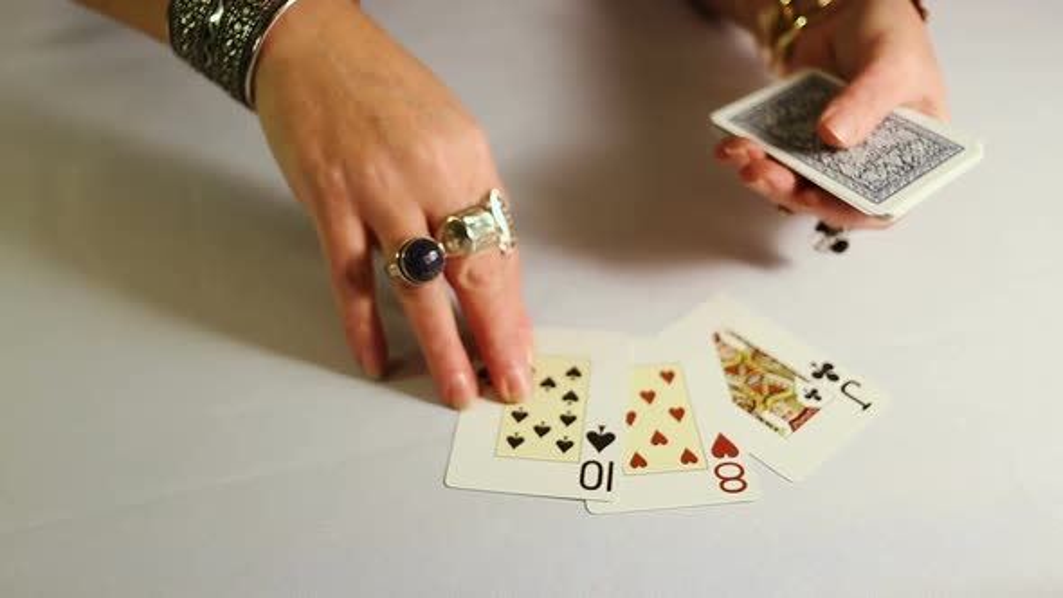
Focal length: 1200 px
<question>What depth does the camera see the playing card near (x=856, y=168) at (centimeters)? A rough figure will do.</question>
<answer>From where the picture was taken, the playing card near (x=856, y=168) is about 46 centimeters away.</answer>
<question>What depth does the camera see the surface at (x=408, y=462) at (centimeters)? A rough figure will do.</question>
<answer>From where the picture was taken, the surface at (x=408, y=462) is about 42 centimeters away.</answer>
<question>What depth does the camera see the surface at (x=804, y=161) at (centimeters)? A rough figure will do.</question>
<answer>From where the picture was taken, the surface at (x=804, y=161) is about 46 centimeters away.</answer>
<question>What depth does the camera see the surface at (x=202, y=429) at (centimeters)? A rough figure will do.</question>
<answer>From where the picture was taken, the surface at (x=202, y=429) is about 43 centimeters away.</answer>
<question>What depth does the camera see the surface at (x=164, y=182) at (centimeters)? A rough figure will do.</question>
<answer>From where the picture was taken, the surface at (x=164, y=182) is about 51 centimeters away.</answer>
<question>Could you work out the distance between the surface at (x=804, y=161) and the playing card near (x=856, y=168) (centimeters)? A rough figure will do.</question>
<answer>Straight-line distance, the surface at (x=804, y=161) to the playing card near (x=856, y=168): 2 centimeters.</answer>
